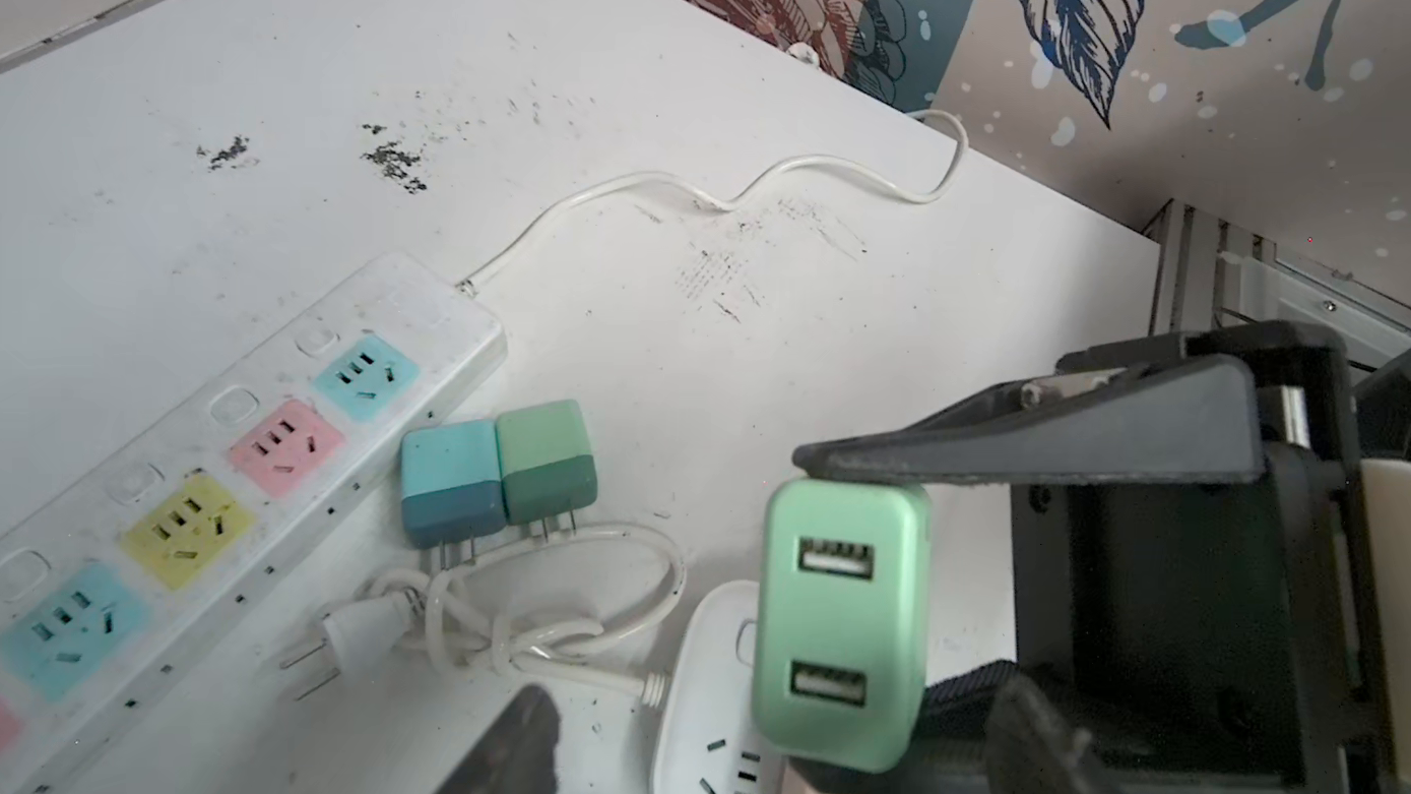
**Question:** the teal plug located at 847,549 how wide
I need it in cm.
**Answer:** 3 centimeters

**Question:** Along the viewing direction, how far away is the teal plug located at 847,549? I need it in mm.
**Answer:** 112 millimeters

